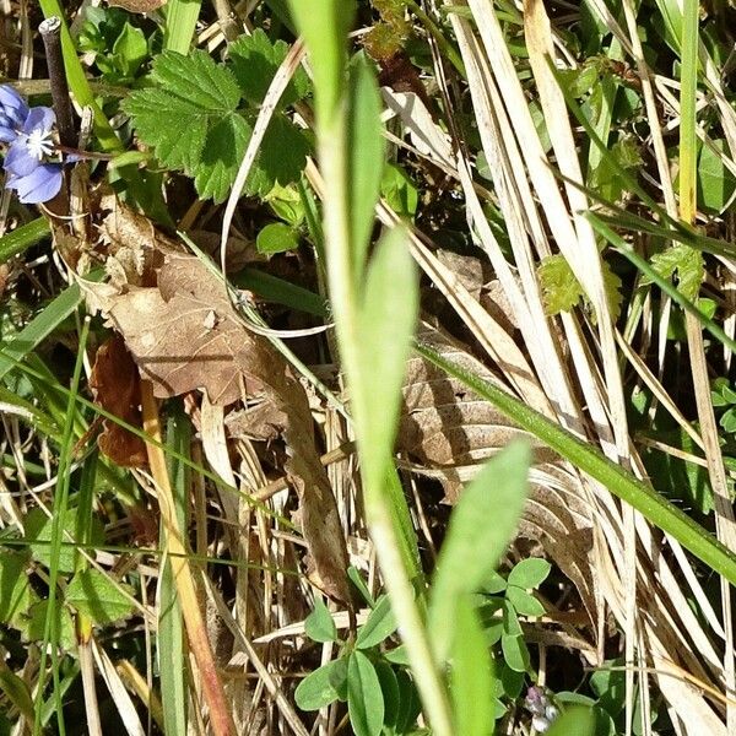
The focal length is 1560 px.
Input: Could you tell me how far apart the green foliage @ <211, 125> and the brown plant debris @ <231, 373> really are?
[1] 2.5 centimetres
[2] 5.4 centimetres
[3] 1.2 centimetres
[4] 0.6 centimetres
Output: [2] 5.4 centimetres
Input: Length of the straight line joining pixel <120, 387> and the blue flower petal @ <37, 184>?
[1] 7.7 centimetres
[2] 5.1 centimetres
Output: [2] 5.1 centimetres
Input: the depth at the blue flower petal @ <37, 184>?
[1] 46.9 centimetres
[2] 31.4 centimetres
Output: [2] 31.4 centimetres
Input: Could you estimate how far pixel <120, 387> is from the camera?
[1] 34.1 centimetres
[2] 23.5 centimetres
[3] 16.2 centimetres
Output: [1] 34.1 centimetres
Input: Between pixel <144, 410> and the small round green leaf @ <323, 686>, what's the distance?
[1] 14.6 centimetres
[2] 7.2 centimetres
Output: [2] 7.2 centimetres
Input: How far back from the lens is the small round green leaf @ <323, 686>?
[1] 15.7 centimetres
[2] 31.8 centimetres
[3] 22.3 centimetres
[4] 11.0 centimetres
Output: [2] 31.8 centimetres
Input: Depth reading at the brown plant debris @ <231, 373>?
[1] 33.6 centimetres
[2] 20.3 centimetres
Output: [1] 33.6 centimetres
